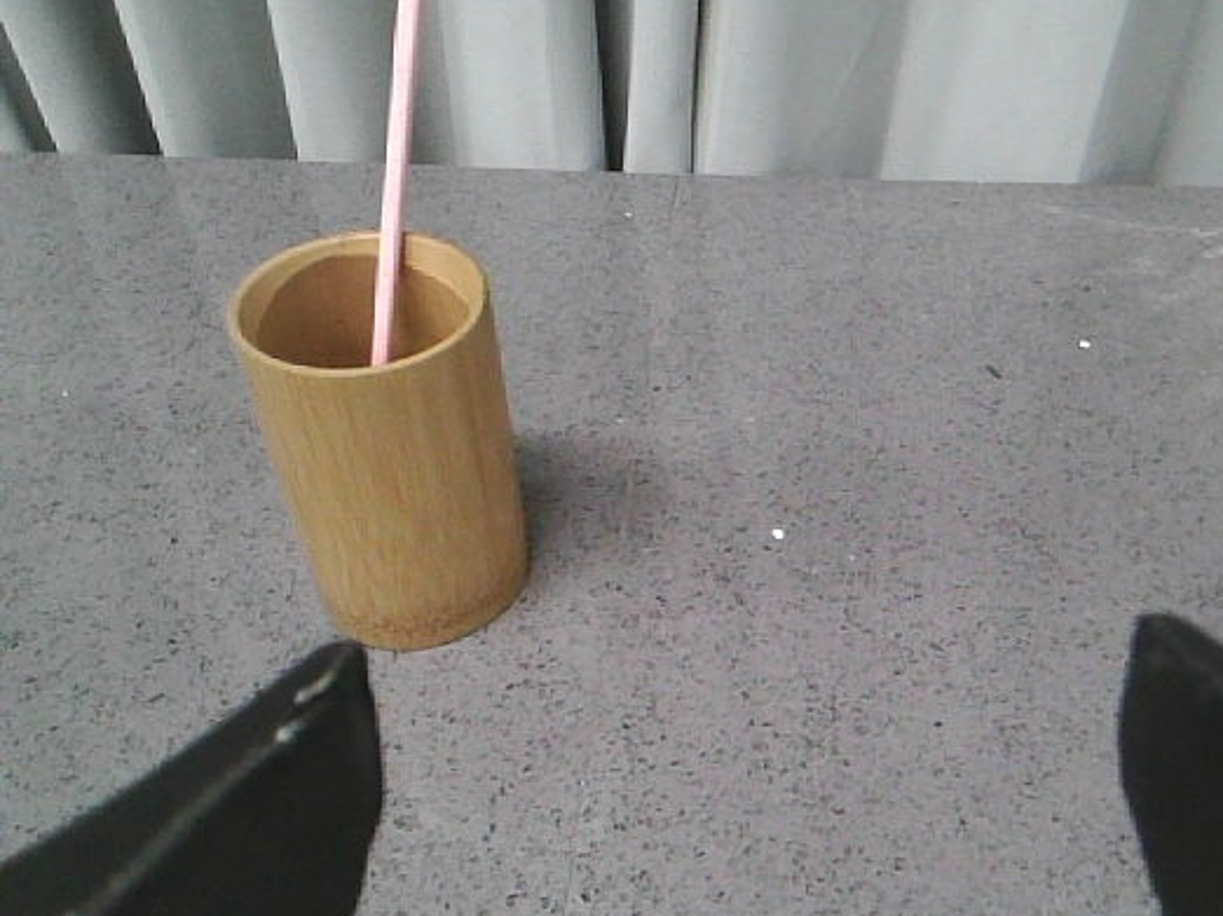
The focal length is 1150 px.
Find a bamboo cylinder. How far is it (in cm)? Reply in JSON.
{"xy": [392, 455], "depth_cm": 35.5}
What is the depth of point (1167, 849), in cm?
10.5
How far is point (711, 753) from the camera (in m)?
0.39
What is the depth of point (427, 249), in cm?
39.3
